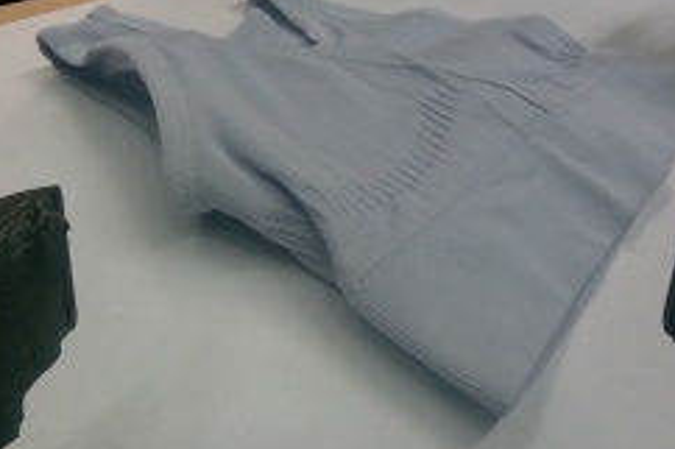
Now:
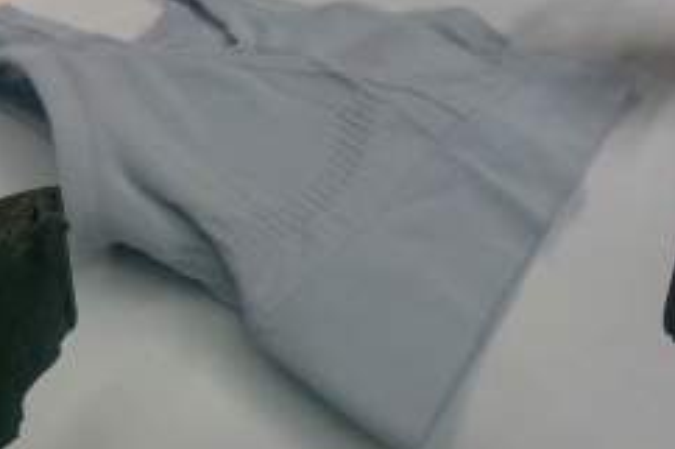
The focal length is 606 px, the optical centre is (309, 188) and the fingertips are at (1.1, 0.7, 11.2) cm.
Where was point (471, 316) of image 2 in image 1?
[558, 295]
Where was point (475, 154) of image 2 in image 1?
[558, 145]
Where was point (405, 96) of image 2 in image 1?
[488, 88]
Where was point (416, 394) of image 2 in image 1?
[508, 357]
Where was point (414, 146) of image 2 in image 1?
[496, 134]
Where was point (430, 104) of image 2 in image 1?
[513, 96]
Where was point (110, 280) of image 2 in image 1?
[200, 248]
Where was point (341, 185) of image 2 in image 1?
[426, 166]
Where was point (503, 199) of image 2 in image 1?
[586, 189]
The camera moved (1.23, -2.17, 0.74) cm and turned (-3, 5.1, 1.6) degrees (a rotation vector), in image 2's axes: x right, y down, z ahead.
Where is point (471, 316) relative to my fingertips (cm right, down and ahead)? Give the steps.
Match in image 1: (558, 295)
Lens distortion: small
Without the rotation = (558, 295) rotated by (3, -5.1, -1.6) degrees = (498, 254)
Disparity in y = 254 - 316 = -62 px
Pixels from centre = 254 - 188 = 66 px
Depth = (focal length * move down - pixels from centre * move ahead) / disparity = (606 * (-2.17) - 66 * 0.74) / (-62) = (-1315.02 - 48.84) / (-62) = -1363.86 / (-62) = 22.0 cm
Right of the camera = (x - centre x) * depth / focal length = (471 - 309) * 22.0 / 606 = 5.9 cm
Down from the camera = (y - centre y) * depth / focal length = (316 - 188) * 22.0 / 606 = 4.6 cm
Offset = (right, down, depth) - fingertips = (5.9, 4.6, 22.0) - (1.1, 0.7, 11.2) = (4.8, 3.9, 10.8) cm
Would the fingertips close on that exact spot? no
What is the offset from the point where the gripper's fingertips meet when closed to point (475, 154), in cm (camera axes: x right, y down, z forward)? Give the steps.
Match in image 1: (558, 145)
Lens distortion: small
Without the rotation = (558, 145) rotated by (3, -5.1, -1.6) degrees = (496, 109)
Disparity in y = 109 - 154 = -45 px
Pixels from centre = 109 - 188 = -79 px
Depth = (focal length * move down - pixels from centre * move ahead) / disparity = (606 * (-2.17) - (-79) * 0.74) / (-45) = (-1315.02 - (-58.46)) / (-45) = -1256.56 / (-45) = 27.9 cm
Right of the camera = (x - centre x) * depth / focal length = (475 - 309) * 27.9 / 606 = 7.6 cm
Down from the camera = (y - centre y) * depth / focal length = (154 - 188) * 27.9 / 606 = -1.6 cm
Offset = (right, down, depth) - fingertips = (7.6, -1.6, 27.9) - (1.1, 0.7, 11.2) = (6.5, -2.3, 16.7) cm
Would the fingertips close on that exact spot? no
